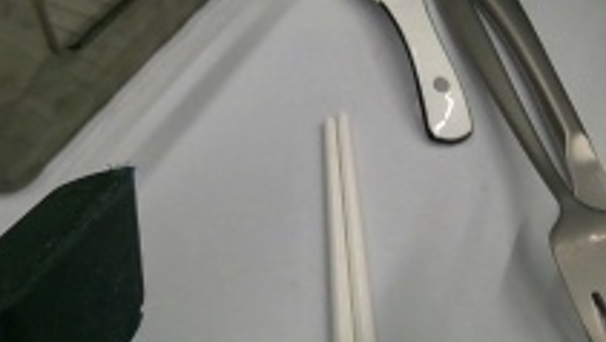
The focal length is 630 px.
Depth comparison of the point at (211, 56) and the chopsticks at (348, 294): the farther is the point at (211, 56).
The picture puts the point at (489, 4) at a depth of 0.260m.
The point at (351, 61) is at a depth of 0.243m.
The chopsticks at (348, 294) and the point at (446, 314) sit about 0.029m from each other.
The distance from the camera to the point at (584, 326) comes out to 0.162m.
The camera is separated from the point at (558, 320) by 0.179m.
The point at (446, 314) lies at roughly 0.180m from the camera.
